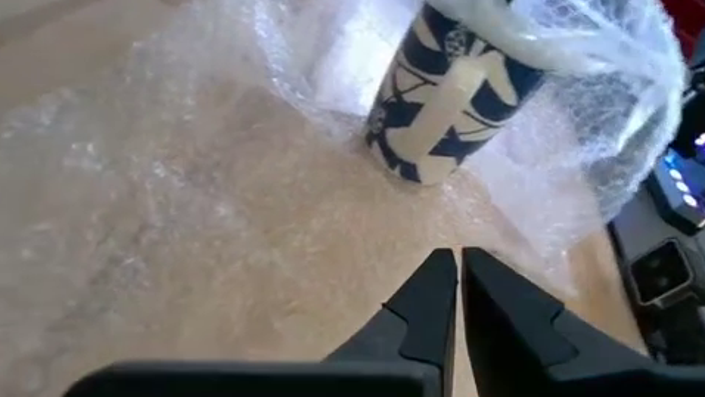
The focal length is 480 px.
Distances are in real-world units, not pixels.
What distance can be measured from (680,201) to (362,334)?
323.7cm

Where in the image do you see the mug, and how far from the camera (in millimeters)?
(450,96), 251 millimeters

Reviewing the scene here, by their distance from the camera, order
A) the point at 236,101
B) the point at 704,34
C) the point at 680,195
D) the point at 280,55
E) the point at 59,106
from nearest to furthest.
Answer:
the point at 59,106, the point at 236,101, the point at 280,55, the point at 704,34, the point at 680,195

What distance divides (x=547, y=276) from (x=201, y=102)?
9.61 inches

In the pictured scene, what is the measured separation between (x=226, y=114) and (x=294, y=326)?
13.0 cm

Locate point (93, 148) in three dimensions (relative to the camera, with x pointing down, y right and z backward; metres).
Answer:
(-0.022, -0.112, -0.219)

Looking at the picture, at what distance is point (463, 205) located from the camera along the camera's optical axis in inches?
12.70

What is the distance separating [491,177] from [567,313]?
0.31 metres

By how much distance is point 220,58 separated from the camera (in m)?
0.31

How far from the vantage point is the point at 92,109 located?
233mm

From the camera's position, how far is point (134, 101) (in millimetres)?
249

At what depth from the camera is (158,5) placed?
1.025ft

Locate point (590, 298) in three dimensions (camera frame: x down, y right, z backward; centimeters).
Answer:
(7.1, 16.8, -32.1)

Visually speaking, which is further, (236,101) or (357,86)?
(357,86)

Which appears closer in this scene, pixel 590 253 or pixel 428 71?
pixel 428 71

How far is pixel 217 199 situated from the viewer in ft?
0.76

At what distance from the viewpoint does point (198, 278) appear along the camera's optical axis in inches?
7.88

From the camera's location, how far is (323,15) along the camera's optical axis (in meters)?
0.42
